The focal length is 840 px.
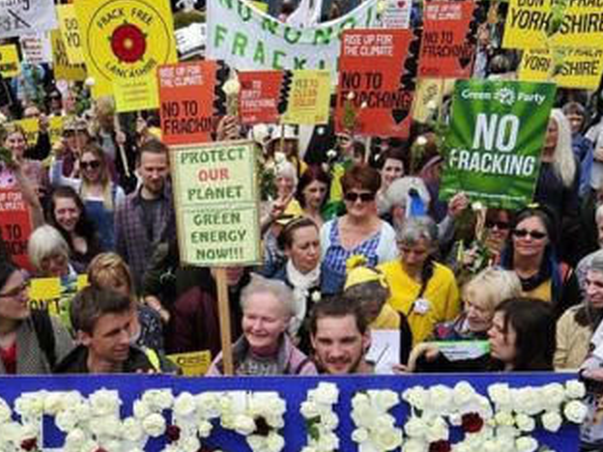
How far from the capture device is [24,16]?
10.1 m

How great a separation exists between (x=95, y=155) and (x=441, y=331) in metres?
3.68

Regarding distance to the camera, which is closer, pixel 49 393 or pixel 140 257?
pixel 49 393

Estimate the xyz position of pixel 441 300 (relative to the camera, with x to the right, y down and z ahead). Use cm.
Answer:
(85, 45, 500)

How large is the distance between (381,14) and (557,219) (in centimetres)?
718

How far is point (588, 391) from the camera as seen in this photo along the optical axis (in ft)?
12.8

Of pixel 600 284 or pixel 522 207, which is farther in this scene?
pixel 522 207

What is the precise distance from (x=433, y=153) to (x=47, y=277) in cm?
399

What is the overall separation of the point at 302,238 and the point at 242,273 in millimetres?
429

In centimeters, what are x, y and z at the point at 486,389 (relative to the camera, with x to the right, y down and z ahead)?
(72, 63, 319)

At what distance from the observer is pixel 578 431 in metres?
3.17

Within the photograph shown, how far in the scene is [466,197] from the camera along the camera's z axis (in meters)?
5.70

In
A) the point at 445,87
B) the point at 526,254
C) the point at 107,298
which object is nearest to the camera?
the point at 107,298

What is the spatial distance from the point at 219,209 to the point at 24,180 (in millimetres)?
3605

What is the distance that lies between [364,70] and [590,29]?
2.28 meters

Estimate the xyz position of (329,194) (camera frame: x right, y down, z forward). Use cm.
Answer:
(26, -29, 772)

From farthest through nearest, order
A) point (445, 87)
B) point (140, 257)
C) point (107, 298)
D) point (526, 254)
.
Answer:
point (445, 87), point (140, 257), point (526, 254), point (107, 298)

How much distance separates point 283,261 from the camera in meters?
5.64

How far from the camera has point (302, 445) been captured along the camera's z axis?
3.32m

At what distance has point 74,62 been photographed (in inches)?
415

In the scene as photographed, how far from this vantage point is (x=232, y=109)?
838 cm

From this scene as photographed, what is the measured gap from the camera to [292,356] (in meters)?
3.88

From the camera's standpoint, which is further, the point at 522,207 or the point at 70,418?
the point at 522,207
